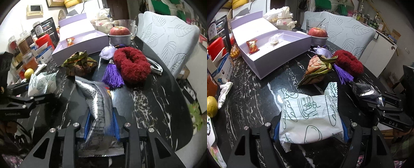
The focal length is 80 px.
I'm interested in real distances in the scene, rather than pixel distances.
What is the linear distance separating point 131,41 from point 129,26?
0.270 ft

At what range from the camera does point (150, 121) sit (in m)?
0.106

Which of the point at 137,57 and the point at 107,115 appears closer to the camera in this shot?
the point at 107,115

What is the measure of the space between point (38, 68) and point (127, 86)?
0.388 meters

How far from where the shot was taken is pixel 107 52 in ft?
0.711

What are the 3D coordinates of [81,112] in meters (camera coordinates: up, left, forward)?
(-0.045, 0.039, 0.141)

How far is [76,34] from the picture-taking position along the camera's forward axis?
378 millimetres

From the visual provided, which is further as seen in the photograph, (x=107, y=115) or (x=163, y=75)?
(x=163, y=75)

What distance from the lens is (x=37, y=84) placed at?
0.368ft

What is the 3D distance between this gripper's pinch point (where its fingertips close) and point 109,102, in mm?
26

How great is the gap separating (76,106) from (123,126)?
0.104 m

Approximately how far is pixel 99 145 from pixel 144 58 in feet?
0.585

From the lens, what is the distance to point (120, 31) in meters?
0.220

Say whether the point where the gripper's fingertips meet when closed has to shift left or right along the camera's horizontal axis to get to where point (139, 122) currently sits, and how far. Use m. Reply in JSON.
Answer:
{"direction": "right", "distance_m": 0.059}

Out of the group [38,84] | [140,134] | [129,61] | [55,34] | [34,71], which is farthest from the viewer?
[55,34]

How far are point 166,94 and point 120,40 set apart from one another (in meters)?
0.228

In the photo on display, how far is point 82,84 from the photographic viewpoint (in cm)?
11.2

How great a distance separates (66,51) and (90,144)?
28.4 centimetres

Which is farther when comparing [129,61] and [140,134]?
[129,61]

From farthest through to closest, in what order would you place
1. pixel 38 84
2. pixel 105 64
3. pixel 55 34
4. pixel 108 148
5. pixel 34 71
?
1. pixel 55 34
2. pixel 34 71
3. pixel 105 64
4. pixel 38 84
5. pixel 108 148

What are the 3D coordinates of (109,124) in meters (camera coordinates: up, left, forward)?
(-0.046, -0.010, 0.094)

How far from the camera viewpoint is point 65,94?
17.5 cm

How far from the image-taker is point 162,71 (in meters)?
0.169

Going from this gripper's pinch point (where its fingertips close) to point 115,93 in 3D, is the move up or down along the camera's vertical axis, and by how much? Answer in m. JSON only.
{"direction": "up", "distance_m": 0.026}

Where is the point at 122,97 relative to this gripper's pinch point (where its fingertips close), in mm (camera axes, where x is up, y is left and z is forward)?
(19, -38, 17)

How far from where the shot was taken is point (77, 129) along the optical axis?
0.075 m

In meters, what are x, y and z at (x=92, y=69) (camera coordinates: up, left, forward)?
(0.052, 0.026, 0.216)
